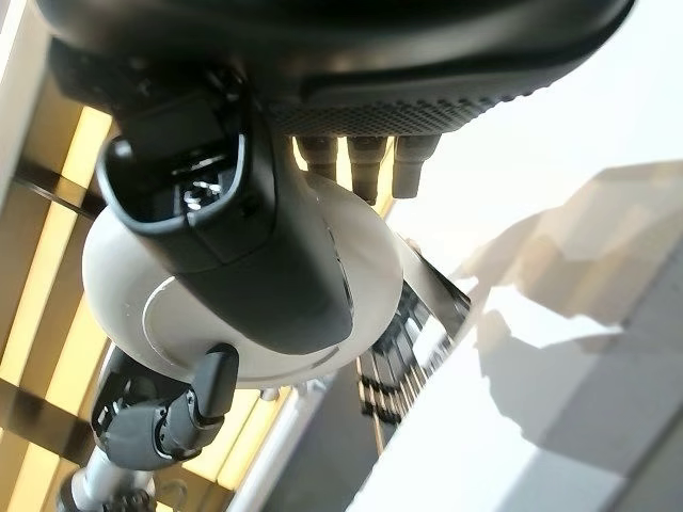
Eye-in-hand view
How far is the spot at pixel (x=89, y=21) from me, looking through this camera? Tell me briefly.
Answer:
The spot at pixel (x=89, y=21) is at a depth of 3.8 cm.
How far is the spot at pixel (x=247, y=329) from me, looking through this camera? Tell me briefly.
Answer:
The spot at pixel (x=247, y=329) is at a depth of 8.2 cm.
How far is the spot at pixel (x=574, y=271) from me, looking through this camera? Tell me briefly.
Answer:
The spot at pixel (x=574, y=271) is at a depth of 19.5 cm.
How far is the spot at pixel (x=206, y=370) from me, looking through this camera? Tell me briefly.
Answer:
The spot at pixel (x=206, y=370) is at a depth of 17.4 cm.
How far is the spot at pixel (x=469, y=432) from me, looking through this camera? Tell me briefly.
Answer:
The spot at pixel (x=469, y=432) is at a depth of 21.6 cm.
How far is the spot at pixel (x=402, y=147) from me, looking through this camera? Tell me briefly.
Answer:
The spot at pixel (x=402, y=147) is at a depth of 13.1 cm.
